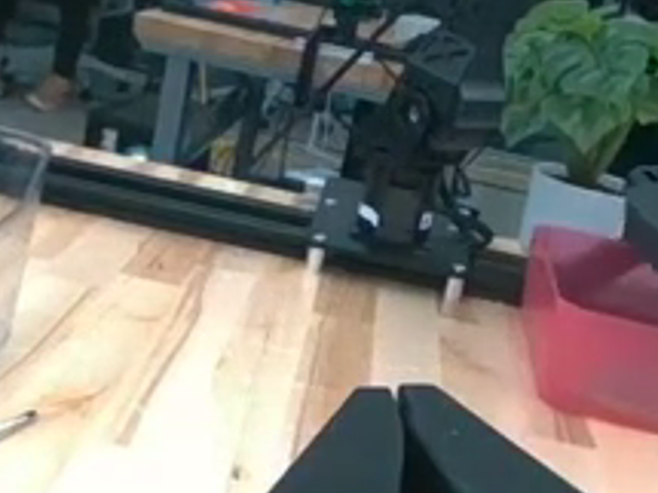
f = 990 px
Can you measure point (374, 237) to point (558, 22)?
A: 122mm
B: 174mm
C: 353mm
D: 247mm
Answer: D
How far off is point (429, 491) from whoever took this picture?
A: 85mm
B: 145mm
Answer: A
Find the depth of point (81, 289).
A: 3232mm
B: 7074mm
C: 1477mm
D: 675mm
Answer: D
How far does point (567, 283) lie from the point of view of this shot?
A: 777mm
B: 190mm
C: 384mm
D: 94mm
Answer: A
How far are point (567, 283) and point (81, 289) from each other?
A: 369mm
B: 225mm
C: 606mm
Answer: A
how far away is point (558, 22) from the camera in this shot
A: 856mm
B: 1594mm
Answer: A
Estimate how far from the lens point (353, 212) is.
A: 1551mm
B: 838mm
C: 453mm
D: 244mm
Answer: B
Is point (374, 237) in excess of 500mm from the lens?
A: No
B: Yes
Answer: B
